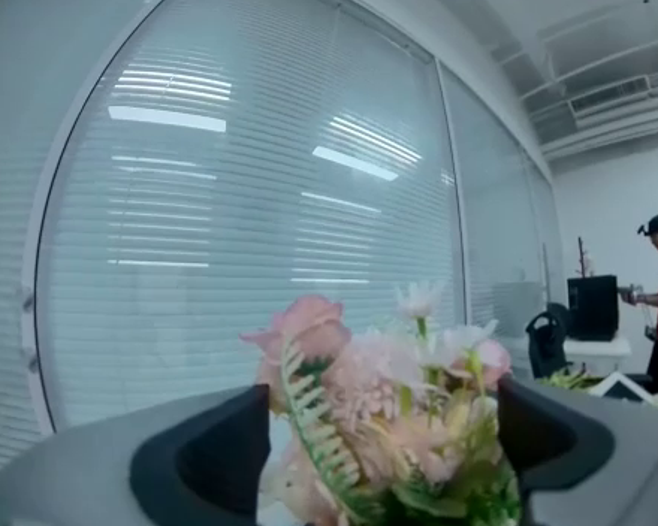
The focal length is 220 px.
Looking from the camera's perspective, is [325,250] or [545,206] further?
[545,206]

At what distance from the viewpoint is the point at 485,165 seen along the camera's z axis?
0.998 metres

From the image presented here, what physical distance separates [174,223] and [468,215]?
101.9 cm

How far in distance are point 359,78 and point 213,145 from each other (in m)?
0.596

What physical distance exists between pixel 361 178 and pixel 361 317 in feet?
1.341

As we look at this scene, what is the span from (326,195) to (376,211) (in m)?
0.159

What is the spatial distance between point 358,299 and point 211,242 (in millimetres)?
380

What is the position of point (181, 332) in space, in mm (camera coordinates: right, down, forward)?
(-307, 136, 426)

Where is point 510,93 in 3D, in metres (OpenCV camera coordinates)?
(1.693, -1.759, 1.487)

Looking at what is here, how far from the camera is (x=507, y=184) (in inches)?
43.51

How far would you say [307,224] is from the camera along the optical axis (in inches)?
22.57

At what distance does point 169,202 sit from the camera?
451 mm

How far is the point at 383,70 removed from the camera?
2.546ft

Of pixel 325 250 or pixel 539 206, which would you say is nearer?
pixel 325 250

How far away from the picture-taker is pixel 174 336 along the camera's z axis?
418 millimetres

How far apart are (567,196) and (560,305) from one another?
6.848 ft

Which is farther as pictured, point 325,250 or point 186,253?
point 325,250

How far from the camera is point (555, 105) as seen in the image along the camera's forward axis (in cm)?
140.9

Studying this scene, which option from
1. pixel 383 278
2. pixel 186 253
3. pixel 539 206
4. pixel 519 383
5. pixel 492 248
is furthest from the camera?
pixel 539 206

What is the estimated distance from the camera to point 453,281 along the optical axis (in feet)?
2.482

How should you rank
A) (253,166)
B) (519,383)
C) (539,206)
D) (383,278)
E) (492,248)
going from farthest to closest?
(539,206) > (492,248) > (383,278) > (253,166) > (519,383)

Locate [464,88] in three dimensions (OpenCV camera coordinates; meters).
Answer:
(0.795, -1.136, 1.067)

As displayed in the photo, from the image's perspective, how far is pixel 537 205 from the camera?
1.355m
